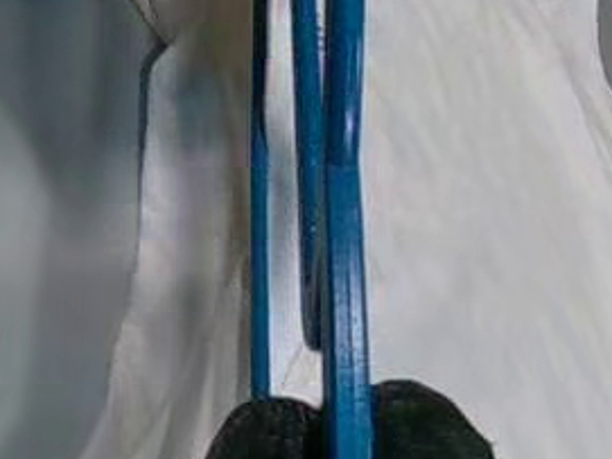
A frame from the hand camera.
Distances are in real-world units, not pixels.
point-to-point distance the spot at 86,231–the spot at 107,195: 0.014 meters
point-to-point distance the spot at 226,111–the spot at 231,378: 0.085 meters
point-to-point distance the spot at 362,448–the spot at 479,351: 0.253 meters
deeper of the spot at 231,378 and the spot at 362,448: The spot at 231,378
